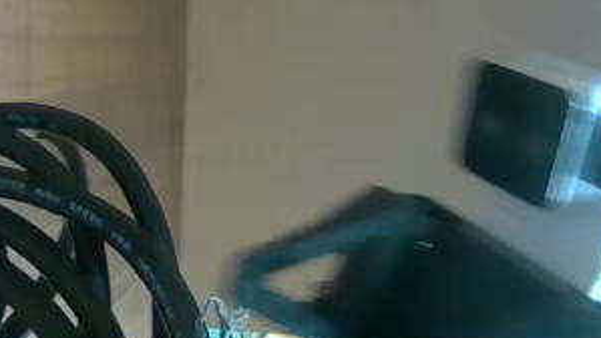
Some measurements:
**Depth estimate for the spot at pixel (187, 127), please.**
Estimated at 96.7 centimetres.

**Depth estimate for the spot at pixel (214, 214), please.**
Estimated at 99.4 centimetres.

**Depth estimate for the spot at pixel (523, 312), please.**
Estimated at 21.6 centimetres.

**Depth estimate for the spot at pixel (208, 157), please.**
Estimated at 97.6 centimetres.

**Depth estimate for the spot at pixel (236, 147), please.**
Estimated at 96.8 centimetres.

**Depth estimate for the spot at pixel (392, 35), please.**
Estimated at 92.1 centimetres.

